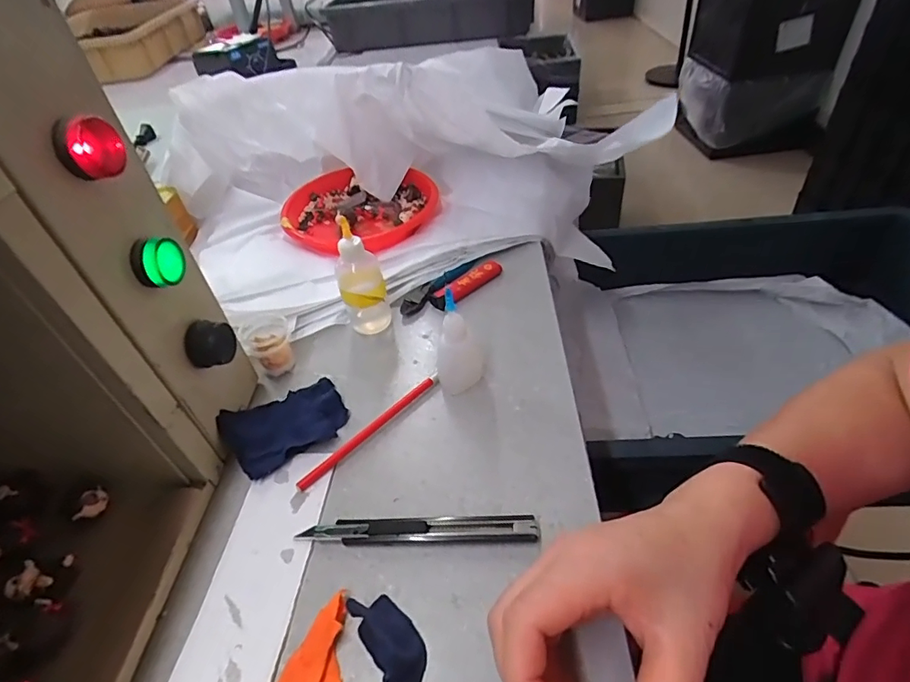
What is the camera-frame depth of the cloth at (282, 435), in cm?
36.4
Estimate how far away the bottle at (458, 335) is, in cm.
37.1
